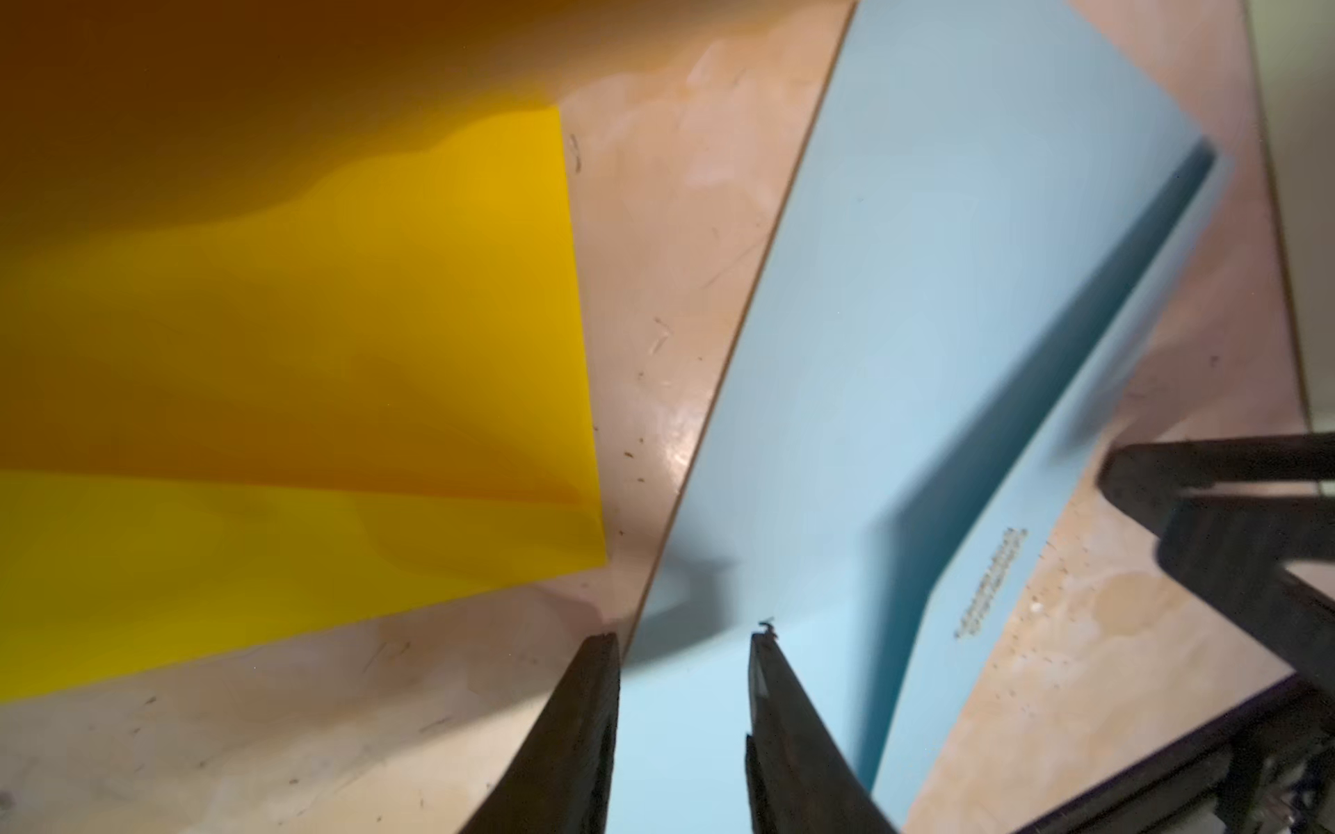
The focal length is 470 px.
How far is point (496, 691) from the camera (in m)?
0.096
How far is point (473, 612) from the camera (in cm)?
9.0
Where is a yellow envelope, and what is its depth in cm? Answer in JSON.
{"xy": [299, 427], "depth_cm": 7.1}
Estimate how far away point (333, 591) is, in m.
0.079
